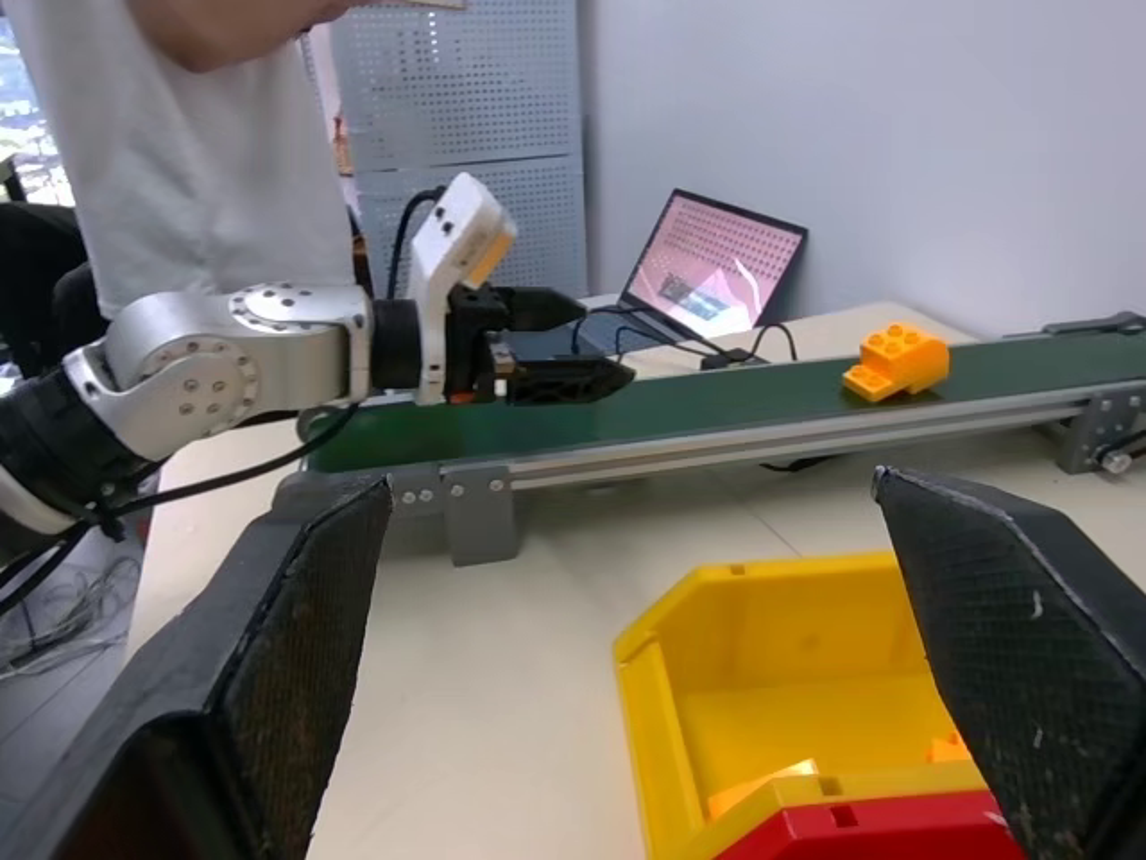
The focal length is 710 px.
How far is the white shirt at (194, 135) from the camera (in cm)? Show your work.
Physical size ≈ 26.7 cm
Edge pixels: (68, 176), (313, 97)
Size in the image = √((313 − 68)² + (176 − 97)²) = 257 px
Depth = focal length × physical size / size in the image = 710 × 26.7 / 257 = 73.8 cm
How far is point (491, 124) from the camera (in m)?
1.382
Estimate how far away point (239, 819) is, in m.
0.061
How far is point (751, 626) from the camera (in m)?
0.332
